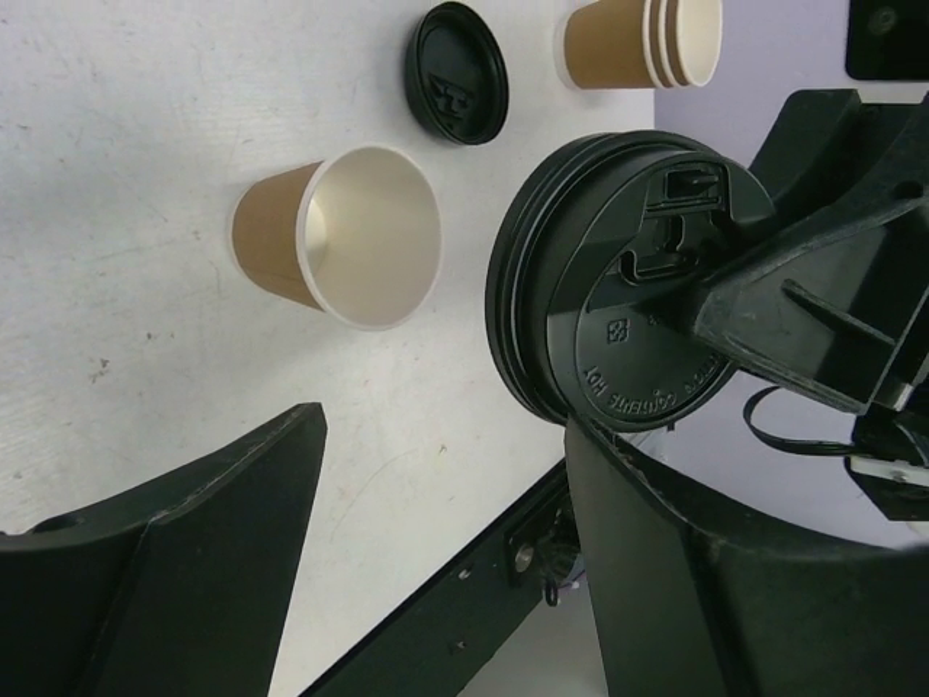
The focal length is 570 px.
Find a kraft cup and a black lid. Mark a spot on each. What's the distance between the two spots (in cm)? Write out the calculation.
Kraft cup: at (337, 235), depth: about 34.5 cm
Black lid: at (456, 71), depth: about 40.3 cm
Offset in the image plane: about 14.7 cm
Depth offset = 40.3 - 34.5 = 5.8 cm
Distance = sqrt(offset in the image plane^2 + depth offset^2) = sqrt(14.7^2 + 5.8^2) = 15.8 cm
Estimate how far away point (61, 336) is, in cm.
25.5
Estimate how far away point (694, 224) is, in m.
0.15
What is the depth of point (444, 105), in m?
0.40
